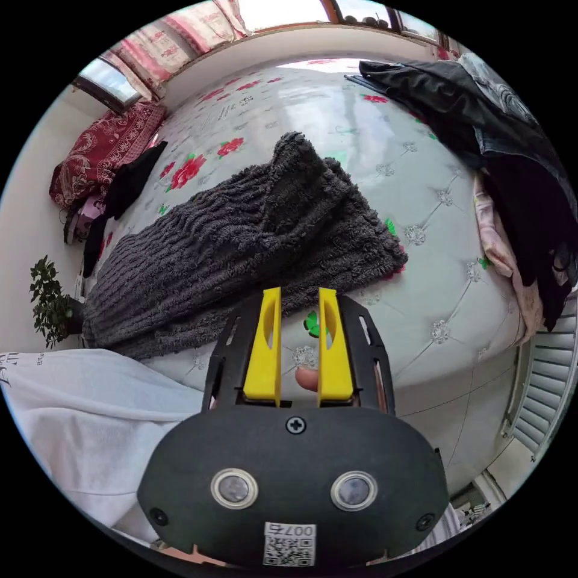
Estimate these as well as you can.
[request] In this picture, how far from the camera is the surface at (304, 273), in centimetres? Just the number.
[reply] 20.0
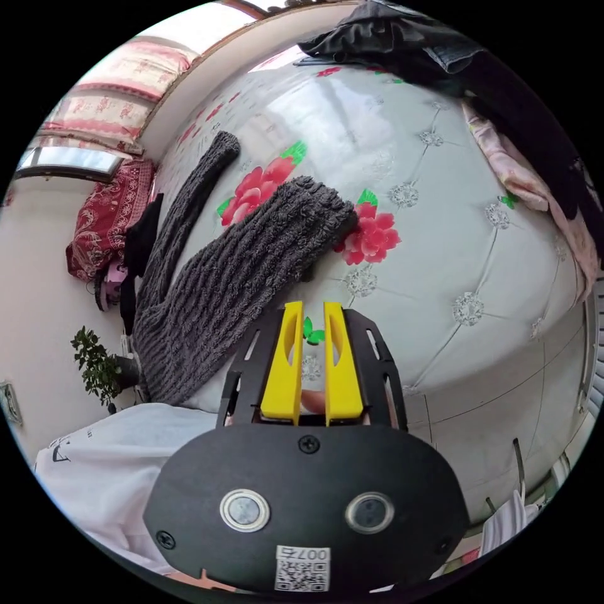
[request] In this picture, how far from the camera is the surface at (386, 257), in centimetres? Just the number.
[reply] 15.7
